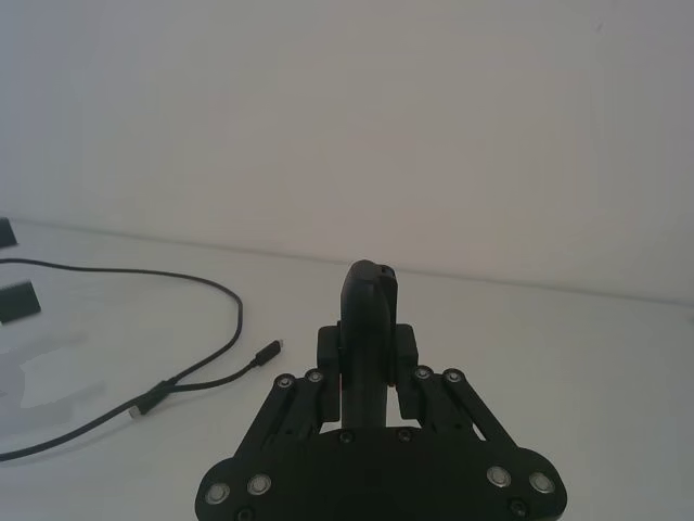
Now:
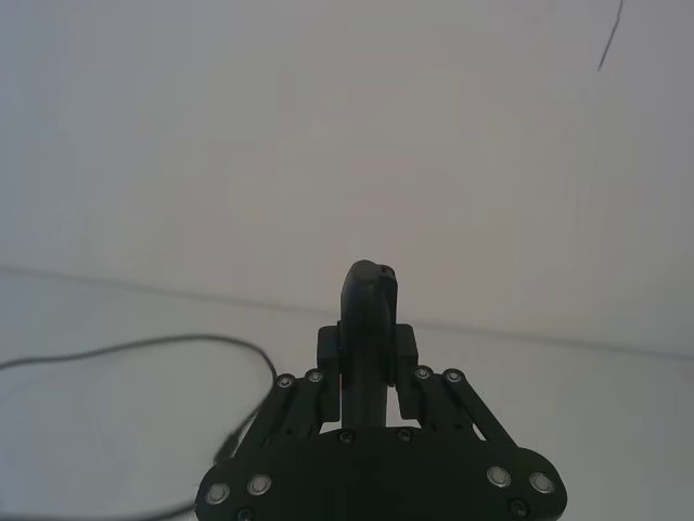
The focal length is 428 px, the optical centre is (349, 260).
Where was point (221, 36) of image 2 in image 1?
out of view
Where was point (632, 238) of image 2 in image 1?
[642, 179]
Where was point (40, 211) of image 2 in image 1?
[26, 153]
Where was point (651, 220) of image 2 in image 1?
[662, 160]
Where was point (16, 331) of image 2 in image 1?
[7, 274]
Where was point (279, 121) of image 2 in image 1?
[272, 52]
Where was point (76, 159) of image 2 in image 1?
[60, 96]
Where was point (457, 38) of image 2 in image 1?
out of view
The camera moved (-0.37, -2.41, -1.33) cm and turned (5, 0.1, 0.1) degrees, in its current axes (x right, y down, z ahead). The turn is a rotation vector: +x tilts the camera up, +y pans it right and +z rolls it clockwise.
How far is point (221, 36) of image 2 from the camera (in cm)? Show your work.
Same point in image 1: out of view, so can't triangulate
Depth by eye ≈ 46.9 cm
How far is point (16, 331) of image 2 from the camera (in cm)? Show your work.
Same point in image 1: (7, 274)
Lens distortion: small
Corrected for the turn = (7, 274) rotated by (-5, -0.1, -0.1) degrees = (4, 312)
Parallax in y = 312 - 331 = -19 px
Pixels from centre = 312 - 260 = 52 px
Depth = (focal length · move down - pixels from centre · move ahead) / parallax = (428 · (-2.41) - 52 · (-1.33)) / (-19) = (-1031.48 - (-69.16)) / (-19) = -962.32 / (-19) = 50.6 cm
